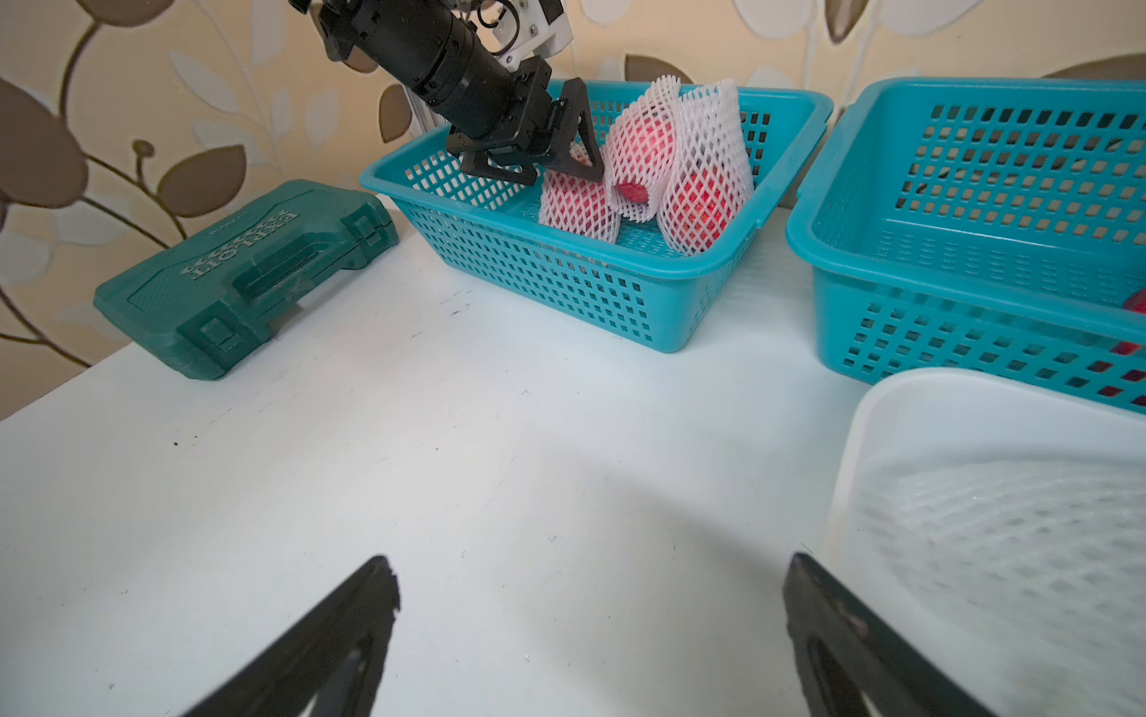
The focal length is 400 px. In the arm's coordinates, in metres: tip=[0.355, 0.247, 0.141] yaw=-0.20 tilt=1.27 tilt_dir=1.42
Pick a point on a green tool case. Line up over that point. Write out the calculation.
Green tool case: at (197, 305)
Spot straight below the gripper: (623, 686)
Error right in the image ~ -0.365 m
Error up in the image ~ 0.250 m
Image right, in the arm's axes = (cos(yaw), sin(yaw)) = (cos(-0.20), sin(-0.20)) = (0.980, -0.199)
Image up, in the arm's axes = (-sin(yaw), cos(yaw)) = (0.199, 0.980)
Move = error right * image right + error up * image up = -0.365 * (0.980, -0.199) + 0.250 * (0.199, 0.980) = (-0.308, 0.318) m
Goal = tip + move = (0.355, 0.247) + (-0.308, 0.318) = (0.047, 0.565) m
Length of the move = sqrt((-0.308)**2 + 0.318**2) = 0.443 m
Lined up already (within 0.02 m)? 0.443 >= 0.02, so no
